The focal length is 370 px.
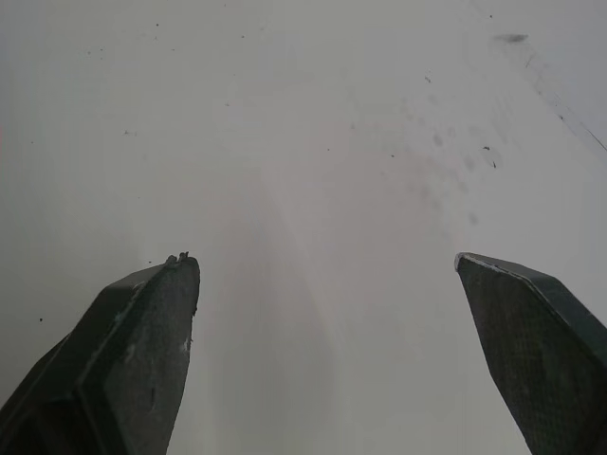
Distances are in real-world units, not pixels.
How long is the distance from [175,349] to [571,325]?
76 millimetres

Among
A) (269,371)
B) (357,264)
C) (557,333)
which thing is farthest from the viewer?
(357,264)

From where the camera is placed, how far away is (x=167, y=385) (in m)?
0.074

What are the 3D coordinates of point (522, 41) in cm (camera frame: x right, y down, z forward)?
(18.0, -15.5, 30.1)

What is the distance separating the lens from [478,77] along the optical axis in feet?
0.841

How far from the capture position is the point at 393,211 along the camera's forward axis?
0.183 m

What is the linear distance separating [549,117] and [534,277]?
0.268 metres

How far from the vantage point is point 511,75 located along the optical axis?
0.277 metres

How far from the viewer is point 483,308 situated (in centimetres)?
8.7

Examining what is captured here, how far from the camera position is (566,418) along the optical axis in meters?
0.061

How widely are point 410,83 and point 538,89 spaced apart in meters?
0.137

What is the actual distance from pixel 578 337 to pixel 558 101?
30.8 centimetres

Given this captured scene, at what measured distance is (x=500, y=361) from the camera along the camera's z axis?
8.0 cm

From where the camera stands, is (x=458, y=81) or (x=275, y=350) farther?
(x=458, y=81)

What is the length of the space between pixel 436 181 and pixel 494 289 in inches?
5.22

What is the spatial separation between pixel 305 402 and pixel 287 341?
22mm

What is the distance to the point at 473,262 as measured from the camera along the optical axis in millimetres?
91

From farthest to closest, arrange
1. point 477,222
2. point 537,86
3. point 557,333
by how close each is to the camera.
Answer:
1. point 537,86
2. point 477,222
3. point 557,333

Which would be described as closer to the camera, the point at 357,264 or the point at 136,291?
the point at 136,291

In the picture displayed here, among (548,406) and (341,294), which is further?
(341,294)

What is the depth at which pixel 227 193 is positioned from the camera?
149 millimetres

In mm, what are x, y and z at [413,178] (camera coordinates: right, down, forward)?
(59, -27, 198)

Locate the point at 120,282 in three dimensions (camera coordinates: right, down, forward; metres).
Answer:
(-0.037, 0.011, 0.074)
